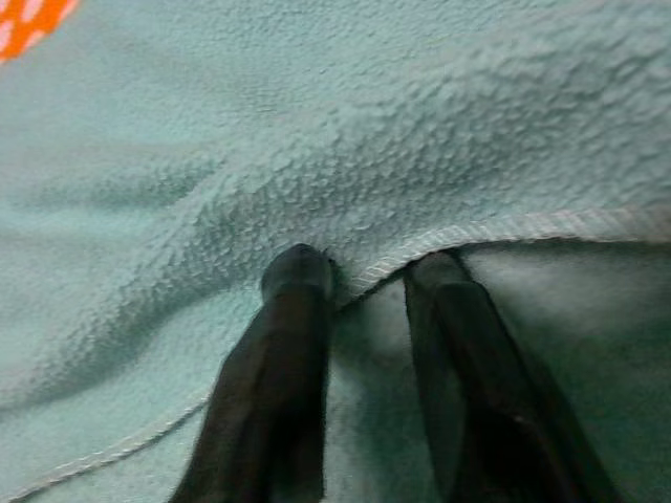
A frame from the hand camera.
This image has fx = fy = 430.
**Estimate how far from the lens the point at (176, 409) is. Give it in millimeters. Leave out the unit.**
109

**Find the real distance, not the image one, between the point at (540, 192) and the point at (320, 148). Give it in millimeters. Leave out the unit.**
40

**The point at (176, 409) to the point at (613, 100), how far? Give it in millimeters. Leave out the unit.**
112

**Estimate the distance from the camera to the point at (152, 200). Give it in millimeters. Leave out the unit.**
122

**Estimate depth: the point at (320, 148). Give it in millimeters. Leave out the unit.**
77

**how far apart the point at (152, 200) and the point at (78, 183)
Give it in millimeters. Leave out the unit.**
30

